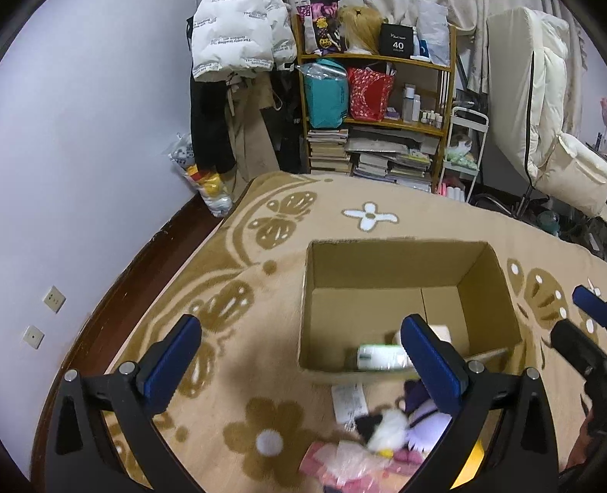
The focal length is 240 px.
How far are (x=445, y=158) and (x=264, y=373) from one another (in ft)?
3.732

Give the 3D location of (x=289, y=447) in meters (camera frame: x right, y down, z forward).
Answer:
(-0.015, 0.231, 0.201)

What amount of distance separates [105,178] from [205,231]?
2.112 feet

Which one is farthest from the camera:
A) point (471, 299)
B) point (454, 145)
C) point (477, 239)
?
point (454, 145)

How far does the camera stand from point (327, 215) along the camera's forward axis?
0.475 meters

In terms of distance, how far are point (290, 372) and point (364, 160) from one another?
1069 millimetres

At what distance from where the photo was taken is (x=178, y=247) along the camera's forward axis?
1.152 meters

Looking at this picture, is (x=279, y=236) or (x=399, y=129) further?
(x=399, y=129)

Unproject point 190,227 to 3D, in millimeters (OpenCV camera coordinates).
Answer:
(-642, -109, 1237)

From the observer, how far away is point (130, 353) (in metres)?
0.287

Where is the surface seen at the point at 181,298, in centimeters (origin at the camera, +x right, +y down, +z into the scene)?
(-21.2, 9.0, 36.9)

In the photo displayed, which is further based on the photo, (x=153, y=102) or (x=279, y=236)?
(x=153, y=102)

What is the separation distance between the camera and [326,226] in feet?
1.472

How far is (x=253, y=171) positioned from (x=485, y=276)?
43.83 inches

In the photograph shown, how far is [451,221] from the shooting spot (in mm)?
450

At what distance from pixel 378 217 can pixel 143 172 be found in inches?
39.90

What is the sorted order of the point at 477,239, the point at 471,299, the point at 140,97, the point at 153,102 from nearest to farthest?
the point at 471,299 → the point at 477,239 → the point at 140,97 → the point at 153,102

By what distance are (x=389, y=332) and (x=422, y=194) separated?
384 mm

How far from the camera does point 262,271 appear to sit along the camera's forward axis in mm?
379

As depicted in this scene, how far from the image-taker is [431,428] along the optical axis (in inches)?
6.32

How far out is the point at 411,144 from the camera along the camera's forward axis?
3.387ft

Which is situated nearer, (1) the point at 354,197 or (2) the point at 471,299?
(2) the point at 471,299

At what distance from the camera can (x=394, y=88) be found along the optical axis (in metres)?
0.939
